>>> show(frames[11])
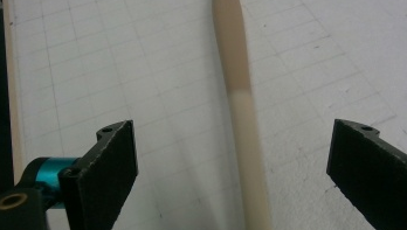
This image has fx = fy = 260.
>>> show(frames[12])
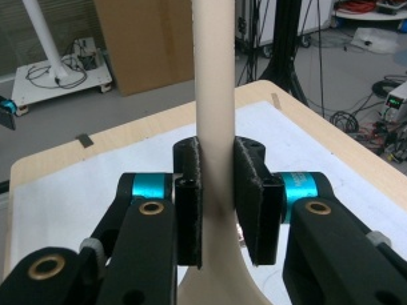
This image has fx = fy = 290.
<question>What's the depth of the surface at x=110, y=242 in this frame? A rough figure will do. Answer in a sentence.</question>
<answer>The surface at x=110, y=242 sits 69 mm from the camera.</answer>
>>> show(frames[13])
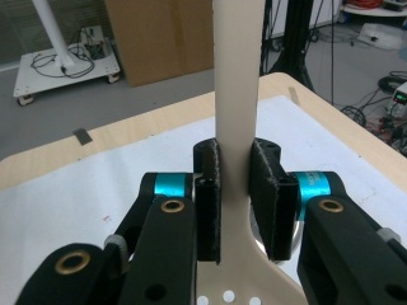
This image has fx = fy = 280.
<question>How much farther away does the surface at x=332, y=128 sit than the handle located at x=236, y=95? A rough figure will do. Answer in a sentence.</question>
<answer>The additional distance from the camera to the surface at x=332, y=128, beyond the handle located at x=236, y=95, is 375 mm.</answer>
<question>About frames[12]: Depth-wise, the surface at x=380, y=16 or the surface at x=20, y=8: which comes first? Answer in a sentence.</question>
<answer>From the camera's viewpoint, the closer of the surface at x=380, y=16 and the surface at x=20, y=8 is the surface at x=20, y=8.</answer>
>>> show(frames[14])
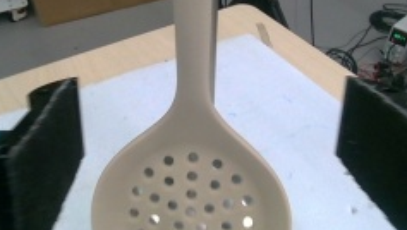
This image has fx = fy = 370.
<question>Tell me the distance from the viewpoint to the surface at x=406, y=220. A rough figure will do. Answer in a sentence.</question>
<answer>The depth of the surface at x=406, y=220 is 82 mm.</answer>
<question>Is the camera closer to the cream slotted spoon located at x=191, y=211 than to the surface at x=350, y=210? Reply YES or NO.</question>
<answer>YES</answer>
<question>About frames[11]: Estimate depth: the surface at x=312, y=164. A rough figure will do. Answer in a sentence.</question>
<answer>The surface at x=312, y=164 has a depth from the camera of 155 mm.</answer>
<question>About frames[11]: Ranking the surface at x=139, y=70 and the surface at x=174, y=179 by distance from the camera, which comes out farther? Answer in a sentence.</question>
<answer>As for the surface at x=139, y=70 and the surface at x=174, y=179, the farther away is the surface at x=139, y=70.</answer>
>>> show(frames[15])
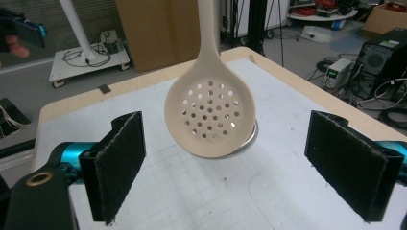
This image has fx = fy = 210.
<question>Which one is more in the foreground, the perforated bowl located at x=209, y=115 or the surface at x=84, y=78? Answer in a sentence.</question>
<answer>Out of the perforated bowl located at x=209, y=115 and the surface at x=84, y=78, closest to the camera is the perforated bowl located at x=209, y=115.</answer>
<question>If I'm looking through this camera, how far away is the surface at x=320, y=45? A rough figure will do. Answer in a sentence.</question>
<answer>The surface at x=320, y=45 appears at a camera distance of 2132 mm.</answer>
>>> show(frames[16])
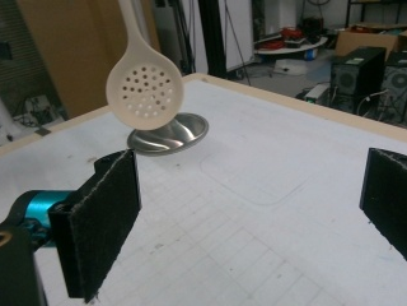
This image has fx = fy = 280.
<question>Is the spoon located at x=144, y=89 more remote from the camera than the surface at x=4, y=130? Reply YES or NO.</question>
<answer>NO</answer>
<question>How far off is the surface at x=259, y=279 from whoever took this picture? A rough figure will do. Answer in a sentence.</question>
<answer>The range from the camera to the surface at x=259, y=279 is 244 mm.</answer>
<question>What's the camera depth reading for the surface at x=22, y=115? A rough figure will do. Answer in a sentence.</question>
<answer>The depth of the surface at x=22, y=115 is 2259 mm.</answer>
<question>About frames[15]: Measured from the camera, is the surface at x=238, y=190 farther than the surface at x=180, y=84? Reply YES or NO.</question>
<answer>YES</answer>
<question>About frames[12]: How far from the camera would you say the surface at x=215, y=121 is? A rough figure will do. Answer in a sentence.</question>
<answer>From the lens, the surface at x=215, y=121 is about 99 mm away.</answer>
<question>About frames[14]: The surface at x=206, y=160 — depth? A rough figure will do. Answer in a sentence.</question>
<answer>The depth of the surface at x=206, y=160 is 185 mm.</answer>
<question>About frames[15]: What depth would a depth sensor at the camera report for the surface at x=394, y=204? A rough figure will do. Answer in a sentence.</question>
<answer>The surface at x=394, y=204 appears at a camera distance of 255 mm.</answer>
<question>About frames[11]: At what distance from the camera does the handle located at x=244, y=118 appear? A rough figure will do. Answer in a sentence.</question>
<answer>The distance between the camera and the handle located at x=244, y=118 comes out to 171 mm.</answer>
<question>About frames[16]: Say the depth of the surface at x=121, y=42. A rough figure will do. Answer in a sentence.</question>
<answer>In camera coordinates, the surface at x=121, y=42 has a depth of 1825 mm.</answer>
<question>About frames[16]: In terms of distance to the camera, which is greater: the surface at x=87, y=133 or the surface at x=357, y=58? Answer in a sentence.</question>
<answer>From the camera's viewpoint, the farther of the surface at x=87, y=133 and the surface at x=357, y=58 is the surface at x=357, y=58.</answer>
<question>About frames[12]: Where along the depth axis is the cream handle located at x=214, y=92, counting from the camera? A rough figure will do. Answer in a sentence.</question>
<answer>The camera sees the cream handle located at x=214, y=92 at a depth of 97 mm.</answer>
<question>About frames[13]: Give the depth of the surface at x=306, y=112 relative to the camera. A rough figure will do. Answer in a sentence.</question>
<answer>The range from the camera to the surface at x=306, y=112 is 513 mm.</answer>
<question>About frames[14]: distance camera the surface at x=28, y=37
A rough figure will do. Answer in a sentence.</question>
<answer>The scene depth at the surface at x=28, y=37 is 1665 mm.</answer>
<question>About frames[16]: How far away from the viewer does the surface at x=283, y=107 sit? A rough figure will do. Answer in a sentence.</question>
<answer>The distance between the lens and the surface at x=283, y=107 is 521 mm.</answer>
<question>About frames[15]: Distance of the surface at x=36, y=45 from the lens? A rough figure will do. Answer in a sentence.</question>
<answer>Seen from the camera, the surface at x=36, y=45 lies at a depth of 257 mm.</answer>
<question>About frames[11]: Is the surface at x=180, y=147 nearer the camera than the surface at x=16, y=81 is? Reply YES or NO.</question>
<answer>YES</answer>
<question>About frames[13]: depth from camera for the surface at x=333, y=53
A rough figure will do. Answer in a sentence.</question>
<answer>The surface at x=333, y=53 is at a depth of 2032 mm.</answer>
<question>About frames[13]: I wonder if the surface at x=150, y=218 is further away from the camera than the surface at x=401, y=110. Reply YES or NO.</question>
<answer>NO</answer>
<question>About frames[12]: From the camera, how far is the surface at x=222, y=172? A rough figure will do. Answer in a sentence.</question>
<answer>The surface at x=222, y=172 appears at a camera distance of 102 mm.</answer>
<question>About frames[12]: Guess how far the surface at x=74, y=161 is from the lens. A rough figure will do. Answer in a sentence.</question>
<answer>The surface at x=74, y=161 appears at a camera distance of 538 mm.</answer>
